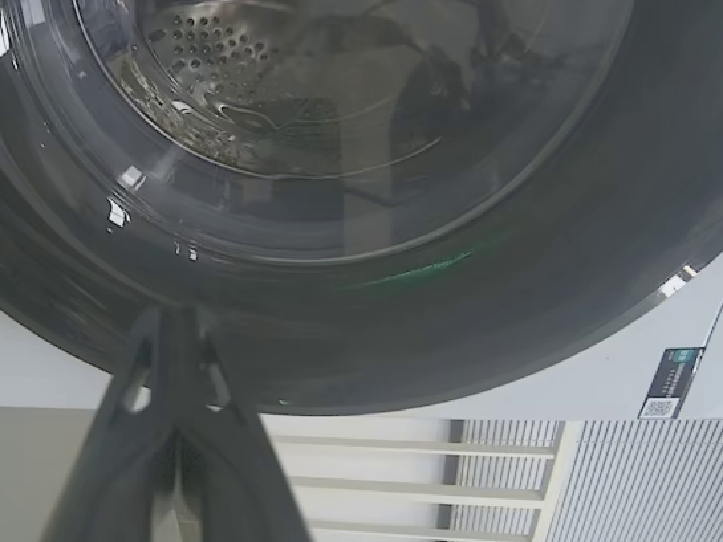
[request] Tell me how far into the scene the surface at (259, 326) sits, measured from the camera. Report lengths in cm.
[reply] Close to 37.5 cm.
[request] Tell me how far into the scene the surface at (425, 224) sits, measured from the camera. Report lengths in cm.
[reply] Close to 36.5 cm.
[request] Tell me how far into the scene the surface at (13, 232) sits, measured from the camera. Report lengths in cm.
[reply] Close to 31.8 cm.
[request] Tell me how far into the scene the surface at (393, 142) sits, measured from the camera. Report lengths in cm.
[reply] Close to 35.1 cm.
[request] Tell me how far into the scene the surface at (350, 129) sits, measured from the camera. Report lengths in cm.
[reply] Close to 34.8 cm.
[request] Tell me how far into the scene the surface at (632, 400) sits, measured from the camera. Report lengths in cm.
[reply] Close to 47.6 cm.
